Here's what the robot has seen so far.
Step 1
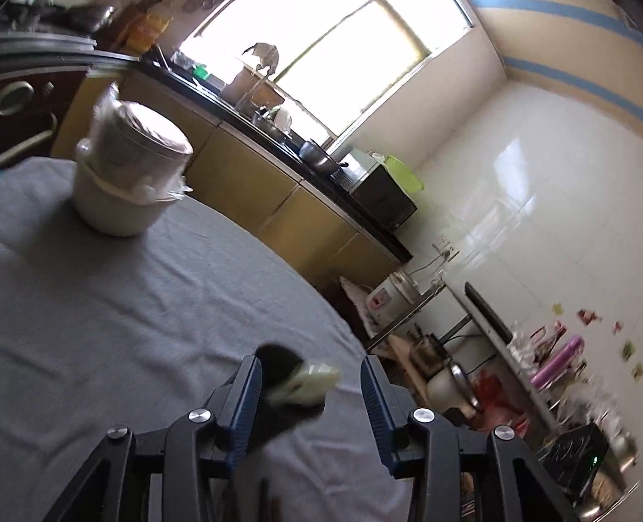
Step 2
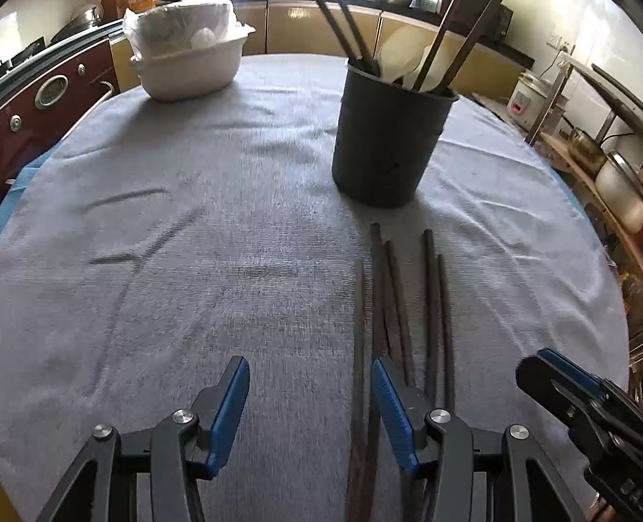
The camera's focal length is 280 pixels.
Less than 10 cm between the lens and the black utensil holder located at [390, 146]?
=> No.
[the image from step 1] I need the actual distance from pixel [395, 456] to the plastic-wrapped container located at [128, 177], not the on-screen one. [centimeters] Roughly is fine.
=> 35 cm.
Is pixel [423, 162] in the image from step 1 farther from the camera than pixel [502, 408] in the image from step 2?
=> Yes.
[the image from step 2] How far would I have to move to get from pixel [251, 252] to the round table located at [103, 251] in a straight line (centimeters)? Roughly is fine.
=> 12 cm.
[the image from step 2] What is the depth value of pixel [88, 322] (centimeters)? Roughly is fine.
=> 14 cm.
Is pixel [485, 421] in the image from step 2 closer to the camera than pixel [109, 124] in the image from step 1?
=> Yes.
